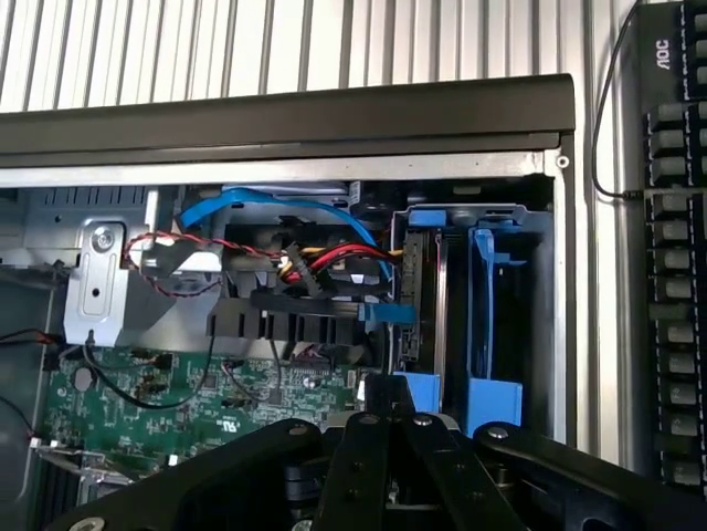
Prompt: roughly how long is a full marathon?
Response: a marathon is about 42.2 kilometers, or 26.2 miles.

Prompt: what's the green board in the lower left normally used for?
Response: holding and connecting electronic components

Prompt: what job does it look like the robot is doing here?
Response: working on an opened-up computer

Prompt: Looking at this photo, is the point at x=215, y=316 farther from the camera than the point @ x=425, y=300?
Response: Yes.

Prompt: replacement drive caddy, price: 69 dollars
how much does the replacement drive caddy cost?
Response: 69 dollars

Prompt: the depth at the point at x=418, y=253?
Response: 20.2 cm.

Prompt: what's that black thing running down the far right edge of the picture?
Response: it's a keyboard, only partly in view.

